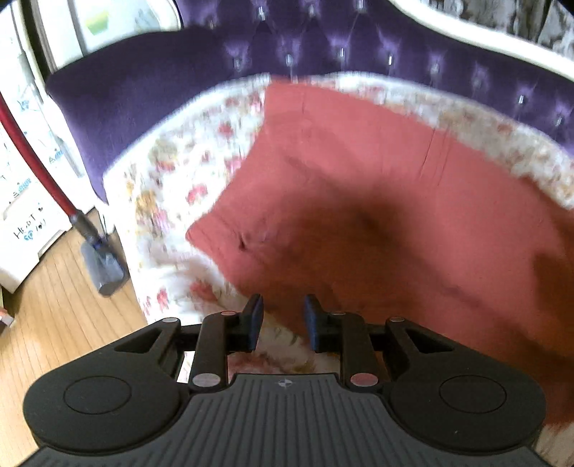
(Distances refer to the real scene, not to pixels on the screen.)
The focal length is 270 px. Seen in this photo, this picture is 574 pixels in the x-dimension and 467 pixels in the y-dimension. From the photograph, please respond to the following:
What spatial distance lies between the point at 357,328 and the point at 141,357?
69mm

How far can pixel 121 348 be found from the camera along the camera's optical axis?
0.07 meters

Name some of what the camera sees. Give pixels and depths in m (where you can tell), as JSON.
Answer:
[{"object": "red stick vacuum", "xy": [46, 179]}, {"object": "floral sheet", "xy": [187, 172], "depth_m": 0.265}, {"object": "wooden floor", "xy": [54, 305]}]

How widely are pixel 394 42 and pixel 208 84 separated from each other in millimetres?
377

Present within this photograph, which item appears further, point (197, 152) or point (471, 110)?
point (471, 110)

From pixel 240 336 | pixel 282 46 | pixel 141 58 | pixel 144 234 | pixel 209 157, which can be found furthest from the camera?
pixel 282 46

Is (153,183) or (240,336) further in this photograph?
(153,183)

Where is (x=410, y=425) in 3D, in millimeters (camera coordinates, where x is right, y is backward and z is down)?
(27, -41, 39)

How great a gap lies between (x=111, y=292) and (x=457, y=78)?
3.255ft

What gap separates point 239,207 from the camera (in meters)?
0.23

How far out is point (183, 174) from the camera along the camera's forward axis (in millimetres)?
264

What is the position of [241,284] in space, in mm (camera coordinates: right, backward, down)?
(-30, -182, 31)

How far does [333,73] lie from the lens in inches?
18.59

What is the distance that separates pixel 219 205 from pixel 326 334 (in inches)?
6.93

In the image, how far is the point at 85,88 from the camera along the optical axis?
0.28m

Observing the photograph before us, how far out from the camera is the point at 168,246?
8.02 inches

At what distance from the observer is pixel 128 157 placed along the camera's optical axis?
0.32 m

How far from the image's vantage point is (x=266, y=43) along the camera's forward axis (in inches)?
17.45
